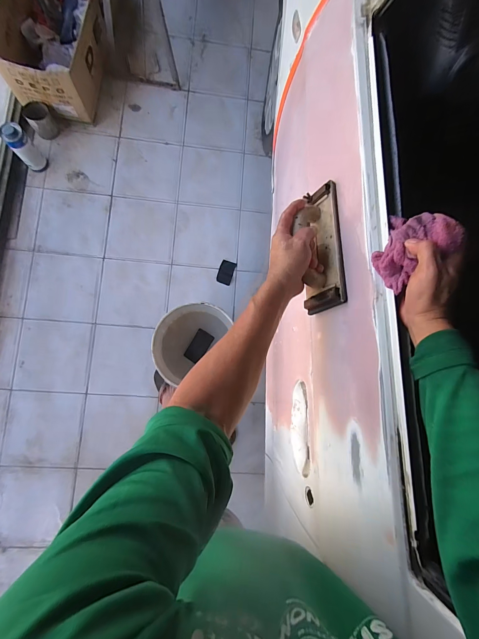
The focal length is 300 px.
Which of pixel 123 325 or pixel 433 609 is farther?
pixel 123 325

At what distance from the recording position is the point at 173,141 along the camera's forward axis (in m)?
1.465

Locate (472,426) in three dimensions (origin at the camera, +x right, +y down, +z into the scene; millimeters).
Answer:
(226, 104, 290)

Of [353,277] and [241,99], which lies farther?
[241,99]

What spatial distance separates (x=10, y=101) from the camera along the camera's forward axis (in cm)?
135.4

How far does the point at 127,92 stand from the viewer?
1480 millimetres

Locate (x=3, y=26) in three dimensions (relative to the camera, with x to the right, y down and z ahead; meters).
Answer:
(-0.956, -1.185, 1.210)

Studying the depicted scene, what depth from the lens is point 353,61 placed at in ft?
1.734

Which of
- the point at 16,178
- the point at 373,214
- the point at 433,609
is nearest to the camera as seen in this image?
the point at 433,609

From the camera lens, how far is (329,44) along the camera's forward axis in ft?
1.979

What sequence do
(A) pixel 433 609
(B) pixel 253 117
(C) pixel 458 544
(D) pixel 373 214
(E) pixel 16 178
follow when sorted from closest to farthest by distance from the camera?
(C) pixel 458 544, (A) pixel 433 609, (D) pixel 373 214, (E) pixel 16 178, (B) pixel 253 117

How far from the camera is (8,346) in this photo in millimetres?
1291

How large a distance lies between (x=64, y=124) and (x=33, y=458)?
5.056 ft

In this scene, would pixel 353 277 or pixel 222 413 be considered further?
pixel 353 277

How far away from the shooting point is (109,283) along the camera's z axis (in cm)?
135.6

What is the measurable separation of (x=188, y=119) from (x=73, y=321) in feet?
3.715

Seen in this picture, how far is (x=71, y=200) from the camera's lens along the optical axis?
54.08 inches

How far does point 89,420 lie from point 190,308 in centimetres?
71.5

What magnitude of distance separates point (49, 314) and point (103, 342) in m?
0.278

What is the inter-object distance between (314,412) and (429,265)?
0.292m

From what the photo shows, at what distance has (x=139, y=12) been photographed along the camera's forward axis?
1434mm

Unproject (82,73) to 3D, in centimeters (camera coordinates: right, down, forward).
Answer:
(-65.3, -102.2, 124.0)

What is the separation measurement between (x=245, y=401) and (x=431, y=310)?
256 millimetres
